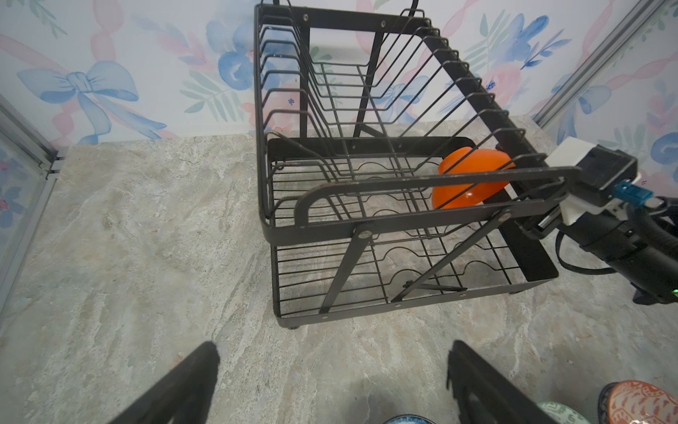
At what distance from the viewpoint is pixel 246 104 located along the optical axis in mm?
464

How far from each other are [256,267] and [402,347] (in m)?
0.24

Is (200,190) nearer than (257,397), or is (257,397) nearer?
(257,397)

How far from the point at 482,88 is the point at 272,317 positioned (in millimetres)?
347

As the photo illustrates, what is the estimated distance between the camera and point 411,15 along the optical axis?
0.949ft

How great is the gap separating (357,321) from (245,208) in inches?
9.93

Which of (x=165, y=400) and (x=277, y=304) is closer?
(x=165, y=400)

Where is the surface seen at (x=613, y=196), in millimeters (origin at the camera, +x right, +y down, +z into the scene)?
(254, -18, 214)

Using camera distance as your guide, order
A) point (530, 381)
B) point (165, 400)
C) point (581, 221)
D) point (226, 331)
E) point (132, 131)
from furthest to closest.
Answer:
point (132, 131) → point (530, 381) → point (226, 331) → point (581, 221) → point (165, 400)

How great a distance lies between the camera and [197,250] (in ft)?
1.19

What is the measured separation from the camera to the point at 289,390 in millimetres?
292

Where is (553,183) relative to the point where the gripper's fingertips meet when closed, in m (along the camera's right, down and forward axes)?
(0.152, -0.072, 0.067)

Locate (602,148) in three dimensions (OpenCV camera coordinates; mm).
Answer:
(206, -49, 181)

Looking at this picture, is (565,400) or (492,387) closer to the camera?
(492,387)

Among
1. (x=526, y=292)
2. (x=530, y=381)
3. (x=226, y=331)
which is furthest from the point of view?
(x=526, y=292)

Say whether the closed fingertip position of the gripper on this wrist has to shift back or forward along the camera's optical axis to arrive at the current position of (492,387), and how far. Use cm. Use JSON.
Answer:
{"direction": "back", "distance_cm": 2.5}

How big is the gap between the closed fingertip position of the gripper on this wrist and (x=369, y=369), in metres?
0.27

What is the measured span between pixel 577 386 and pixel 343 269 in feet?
1.40

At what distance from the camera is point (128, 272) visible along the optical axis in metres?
0.33

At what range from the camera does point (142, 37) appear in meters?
0.35

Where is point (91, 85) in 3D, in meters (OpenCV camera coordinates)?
(-0.386, -0.197, 0.377)

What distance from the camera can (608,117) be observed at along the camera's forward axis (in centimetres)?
58.9

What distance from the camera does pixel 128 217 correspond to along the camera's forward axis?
14.67 inches

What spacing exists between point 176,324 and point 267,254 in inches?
5.59

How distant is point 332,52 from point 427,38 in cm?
20.7

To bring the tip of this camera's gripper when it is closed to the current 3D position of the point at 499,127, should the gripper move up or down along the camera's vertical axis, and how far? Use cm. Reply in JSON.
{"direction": "up", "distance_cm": 12.4}

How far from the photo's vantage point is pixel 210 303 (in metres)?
0.33
